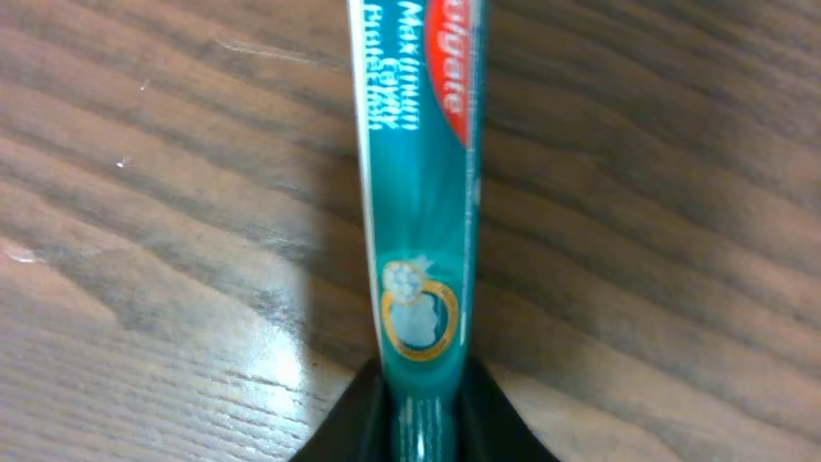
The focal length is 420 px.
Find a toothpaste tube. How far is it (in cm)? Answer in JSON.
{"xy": [417, 45], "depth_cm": 6.1}
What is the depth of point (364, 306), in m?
0.095
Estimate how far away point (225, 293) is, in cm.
9.5
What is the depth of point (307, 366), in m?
0.097
